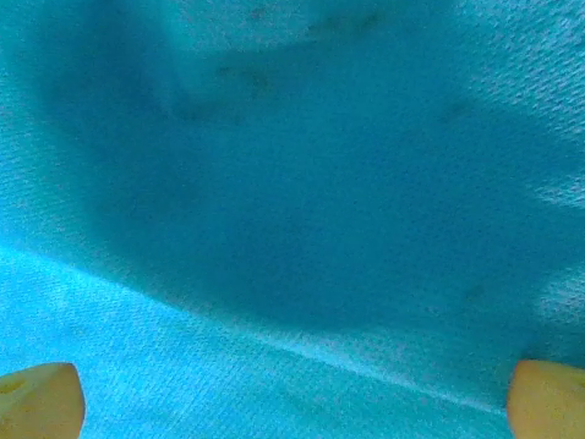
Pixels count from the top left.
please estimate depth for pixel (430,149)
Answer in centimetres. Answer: About 9.6 centimetres.
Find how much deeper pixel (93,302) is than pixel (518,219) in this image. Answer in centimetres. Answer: About 4.8 centimetres.
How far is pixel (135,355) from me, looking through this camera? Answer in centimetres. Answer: About 14.0 centimetres.
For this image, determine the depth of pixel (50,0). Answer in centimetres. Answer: About 11.1 centimetres.
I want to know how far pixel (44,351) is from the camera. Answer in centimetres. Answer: About 15.4 centimetres.
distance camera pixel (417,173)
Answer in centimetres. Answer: About 9.8 centimetres.
